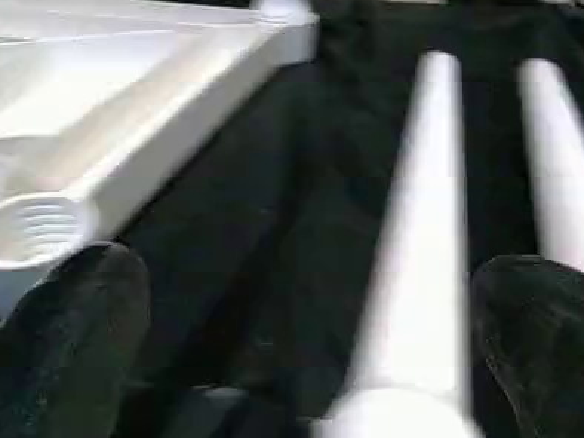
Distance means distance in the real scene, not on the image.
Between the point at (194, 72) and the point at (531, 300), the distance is 35 centimetres.
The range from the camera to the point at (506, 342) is 9 centimetres.
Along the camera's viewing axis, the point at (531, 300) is 8 centimetres out.
